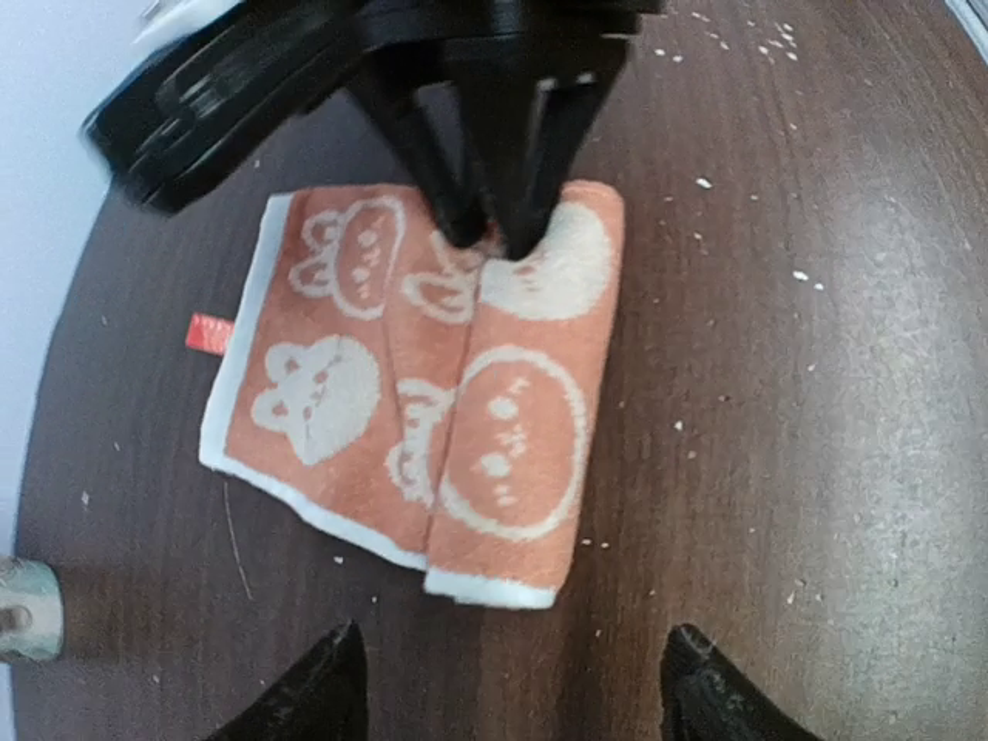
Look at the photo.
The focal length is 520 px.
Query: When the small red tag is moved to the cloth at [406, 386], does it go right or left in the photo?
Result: Right
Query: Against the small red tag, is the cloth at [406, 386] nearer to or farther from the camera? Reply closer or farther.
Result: Closer
